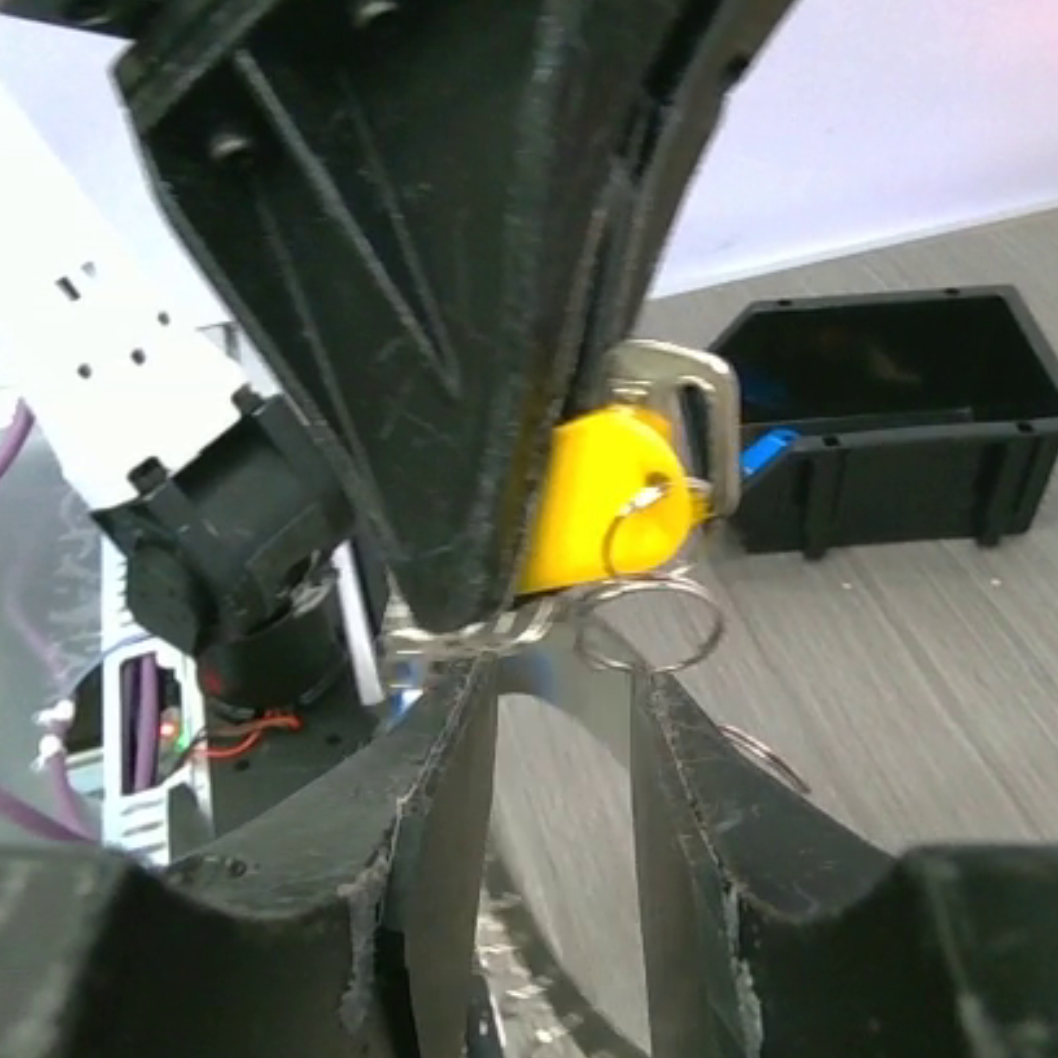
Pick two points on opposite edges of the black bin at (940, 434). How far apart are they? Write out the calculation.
Actual span: about 13.1 cm
Opposite edges: (899, 293), (917, 539)
Span in pixels = sqrt((917 - 899)^2 + (539 - 293)^2) = 247 px
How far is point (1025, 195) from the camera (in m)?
0.803
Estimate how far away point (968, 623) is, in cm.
48.1
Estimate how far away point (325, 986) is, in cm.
5.3
